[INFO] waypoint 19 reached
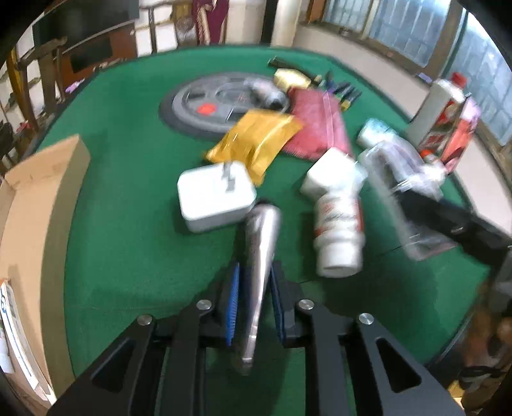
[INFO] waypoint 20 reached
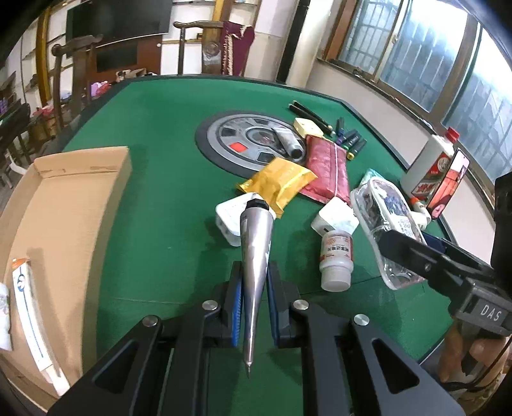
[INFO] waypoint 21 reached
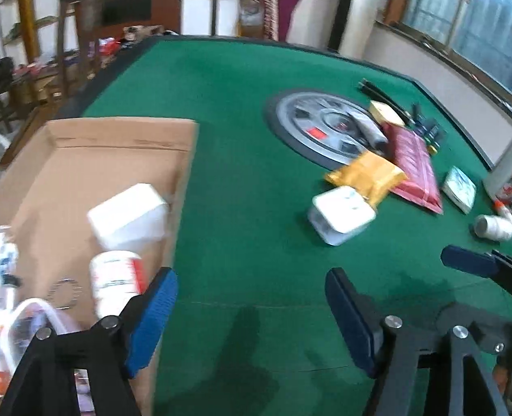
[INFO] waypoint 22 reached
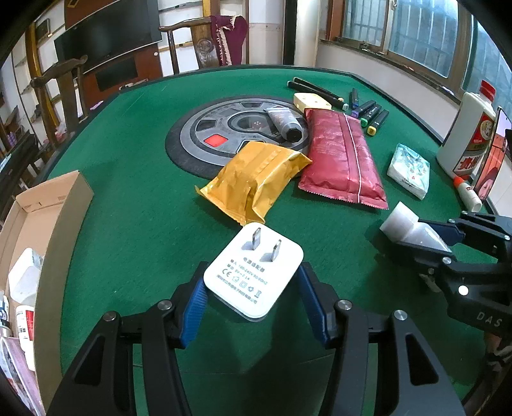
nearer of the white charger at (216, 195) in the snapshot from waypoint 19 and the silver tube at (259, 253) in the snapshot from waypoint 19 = The silver tube
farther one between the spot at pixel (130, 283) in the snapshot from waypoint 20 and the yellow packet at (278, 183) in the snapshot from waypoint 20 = The yellow packet at (278, 183) in the snapshot from waypoint 20
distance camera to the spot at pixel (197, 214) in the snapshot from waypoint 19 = 122 millimeters
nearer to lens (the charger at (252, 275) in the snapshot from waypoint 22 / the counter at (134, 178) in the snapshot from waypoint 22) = The charger
